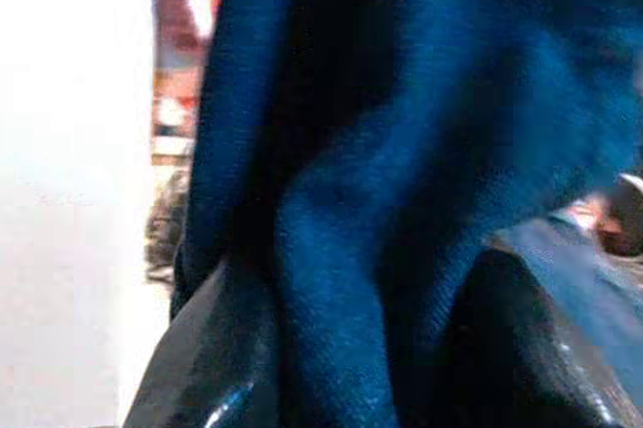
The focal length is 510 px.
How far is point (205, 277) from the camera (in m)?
0.084
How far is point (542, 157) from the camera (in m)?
0.072
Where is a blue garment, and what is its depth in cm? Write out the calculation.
Position in the image: (417, 89)
Opposite edges: (200, 116), (568, 201)
Size in pixels = sqrt((568 - 200)^2 + (201 - 116)^2) = 378 px
True size ≈ 5.8 cm
Distance = focal length * true size / size in pixels = 510 * 5.8 / 378 = 7.8 cm
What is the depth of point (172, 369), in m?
0.062
